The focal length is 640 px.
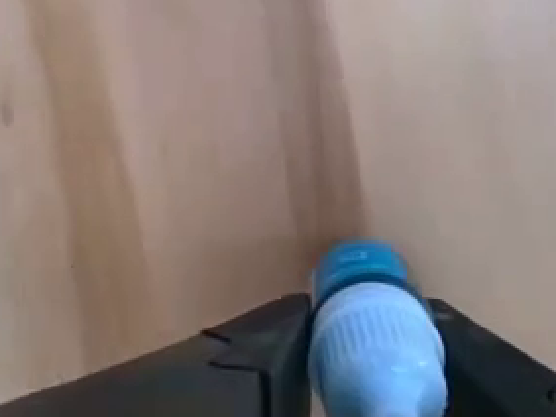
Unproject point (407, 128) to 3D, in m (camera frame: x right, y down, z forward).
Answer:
(0.022, -0.013, 0.106)

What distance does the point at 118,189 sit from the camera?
0.401ft

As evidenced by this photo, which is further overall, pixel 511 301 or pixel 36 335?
pixel 36 335

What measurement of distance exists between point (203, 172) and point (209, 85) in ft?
0.051

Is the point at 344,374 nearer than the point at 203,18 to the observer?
Yes

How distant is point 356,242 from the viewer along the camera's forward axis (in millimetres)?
111

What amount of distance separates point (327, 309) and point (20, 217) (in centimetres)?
7.1

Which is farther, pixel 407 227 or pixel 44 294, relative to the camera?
pixel 44 294

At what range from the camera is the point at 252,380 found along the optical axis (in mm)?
74

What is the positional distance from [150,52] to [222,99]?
0.64 inches

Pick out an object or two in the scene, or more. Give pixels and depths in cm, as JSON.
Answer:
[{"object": "whitish cap", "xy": [378, 374], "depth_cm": 7.4}]

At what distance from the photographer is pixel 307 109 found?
110 mm

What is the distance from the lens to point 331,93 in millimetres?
109

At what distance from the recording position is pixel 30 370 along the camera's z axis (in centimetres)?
13.4

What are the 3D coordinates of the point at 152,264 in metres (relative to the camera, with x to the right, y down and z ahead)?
(-0.024, 0.011, 0.123)

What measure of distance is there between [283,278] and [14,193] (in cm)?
5.6

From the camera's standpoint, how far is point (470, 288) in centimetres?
10.7

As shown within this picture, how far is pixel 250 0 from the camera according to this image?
11.0cm
